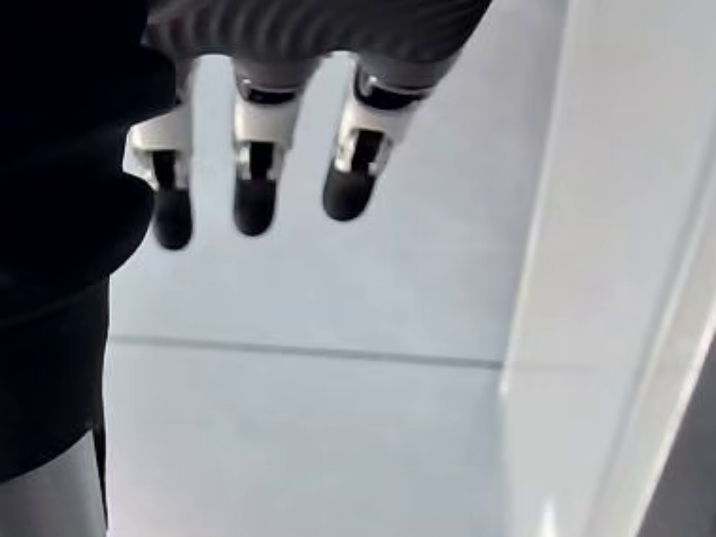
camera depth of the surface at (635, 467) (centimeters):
27.3
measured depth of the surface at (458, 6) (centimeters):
8.9
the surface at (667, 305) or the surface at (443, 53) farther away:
surface at (667, 305)
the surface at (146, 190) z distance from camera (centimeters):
6.3
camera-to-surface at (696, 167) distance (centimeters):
25.1
